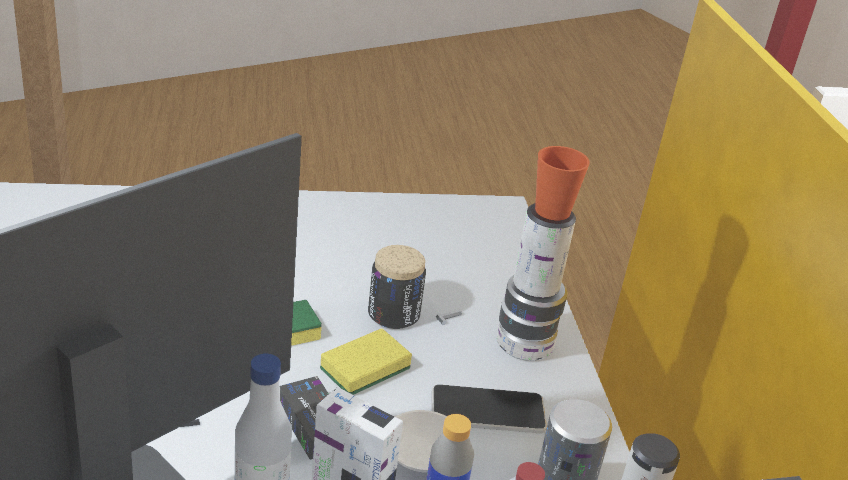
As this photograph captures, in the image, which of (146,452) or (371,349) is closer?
(146,452)

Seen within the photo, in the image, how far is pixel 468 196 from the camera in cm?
180.4

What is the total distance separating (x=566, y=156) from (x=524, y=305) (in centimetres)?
21.2

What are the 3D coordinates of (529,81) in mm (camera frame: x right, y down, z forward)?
(452, -679, 4306)

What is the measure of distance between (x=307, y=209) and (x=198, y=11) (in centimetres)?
241.4

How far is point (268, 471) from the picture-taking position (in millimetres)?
1063

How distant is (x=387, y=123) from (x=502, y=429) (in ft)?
8.61

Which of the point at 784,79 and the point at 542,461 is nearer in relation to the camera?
the point at 542,461

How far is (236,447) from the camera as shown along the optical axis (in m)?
1.06

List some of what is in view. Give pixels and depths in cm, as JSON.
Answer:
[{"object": "can", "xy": [543, 254], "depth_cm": 133.9}, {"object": "sponge", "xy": [365, 361], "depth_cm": 135.2}]

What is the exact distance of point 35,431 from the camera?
3.166ft

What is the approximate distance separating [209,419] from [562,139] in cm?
279.9

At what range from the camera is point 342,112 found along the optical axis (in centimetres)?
386.1

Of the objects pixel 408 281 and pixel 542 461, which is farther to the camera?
pixel 408 281

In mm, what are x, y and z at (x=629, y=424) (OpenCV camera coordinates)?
(396, 355, 1937)

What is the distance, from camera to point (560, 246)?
4.381 ft

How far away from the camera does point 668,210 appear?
1775 millimetres

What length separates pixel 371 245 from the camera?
163.7 centimetres
